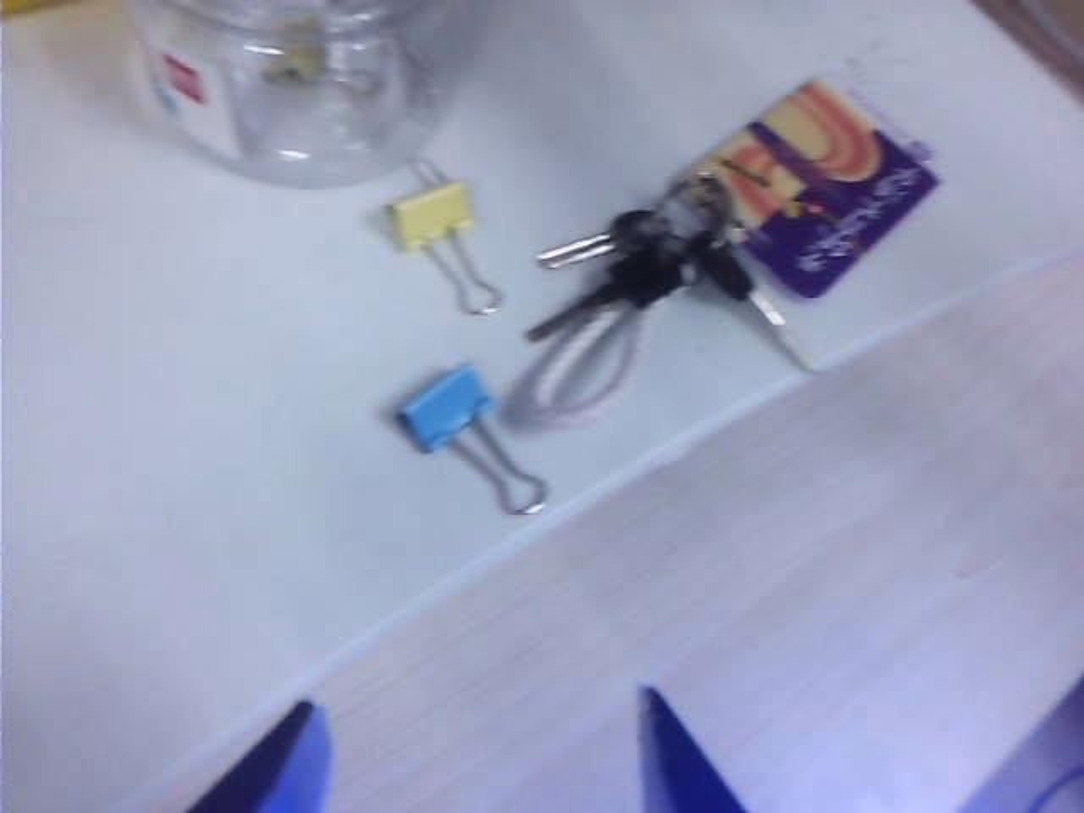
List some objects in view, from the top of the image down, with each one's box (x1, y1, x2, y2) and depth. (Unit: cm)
clear plastic jar: [132, 0, 488, 186]; 22.9 cm
yellow binder clip: [263, 15, 329, 85]; 22.0 cm
purple and orange card: [691, 80, 938, 298]; 30.2 cm
yellow binder clip: [388, 159, 503, 315]; 25.8 cm
bunch of keys: [527, 174, 813, 369]; 25.7 cm
blue binder clip: [398, 364, 547, 515]; 22.6 cm

